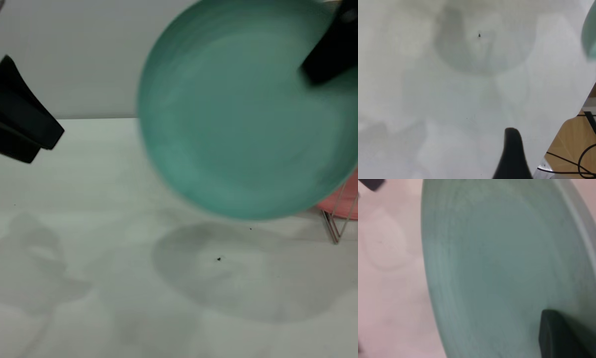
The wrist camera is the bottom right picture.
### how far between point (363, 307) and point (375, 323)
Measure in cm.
It comes to 4.4 cm.

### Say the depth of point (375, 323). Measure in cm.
Maybe 42.2 cm.

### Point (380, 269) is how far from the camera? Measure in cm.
About 46.0 cm from the camera.

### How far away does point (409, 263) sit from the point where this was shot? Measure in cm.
44.8 cm from the camera.

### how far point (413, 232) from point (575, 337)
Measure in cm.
It's about 42.4 cm.

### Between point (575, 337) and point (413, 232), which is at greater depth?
My answer is point (413, 232).

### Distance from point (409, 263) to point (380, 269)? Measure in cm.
It's about 6.4 cm.

